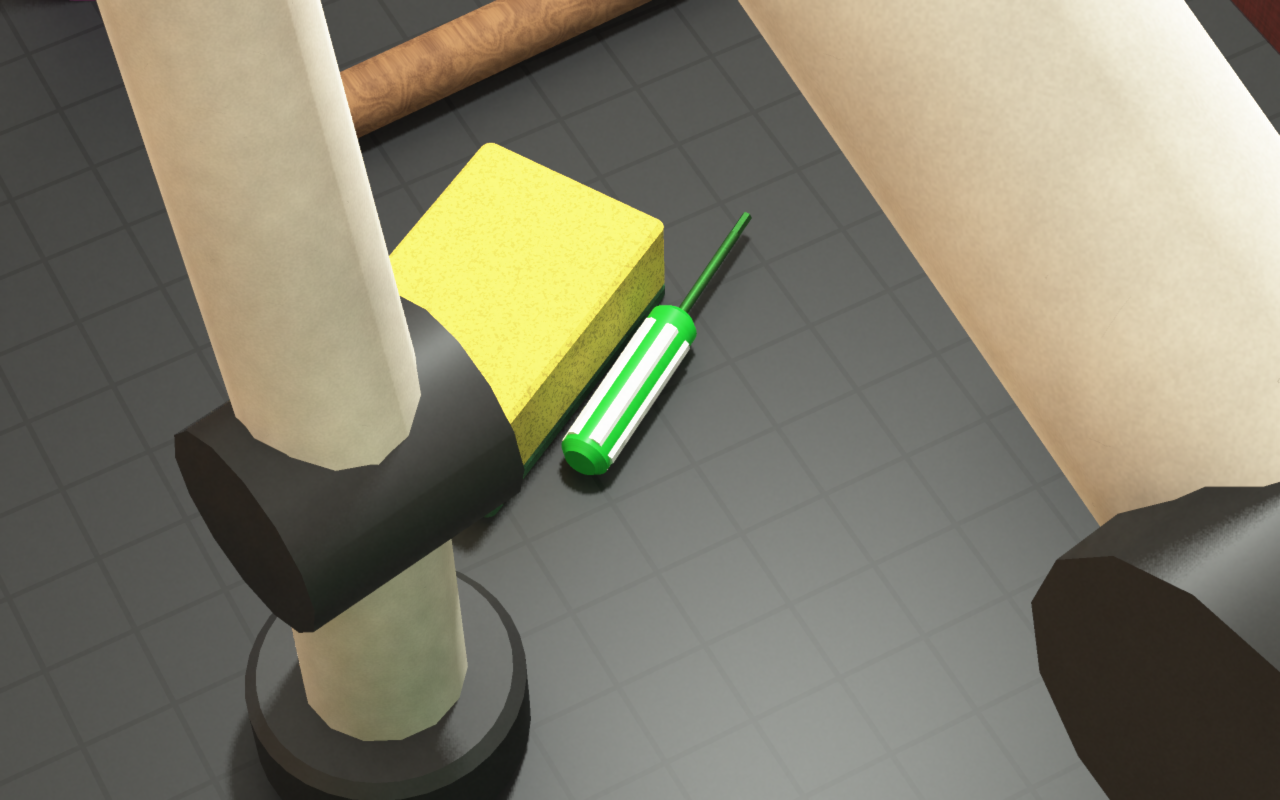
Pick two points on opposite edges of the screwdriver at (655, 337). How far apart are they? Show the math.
Real span ≈ 1.8 cm
Opposite edges: (640, 327), (684, 356)
Span in the image = sqrt((684 - 640)^2 + (356 - 327)^2) = 53 px
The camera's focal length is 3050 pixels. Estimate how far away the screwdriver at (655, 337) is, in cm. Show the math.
Depth = focal length * real span / span in the image = 3050 * 1.8 / 53 = 103.6 cm
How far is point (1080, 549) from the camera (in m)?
0.41
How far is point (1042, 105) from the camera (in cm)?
40.9
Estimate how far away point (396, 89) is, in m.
1.11
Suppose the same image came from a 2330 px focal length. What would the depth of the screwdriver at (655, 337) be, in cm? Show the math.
Depth = focal length * real span / span in the image = 2330 * 1.8 / 53 = 79.1 cm
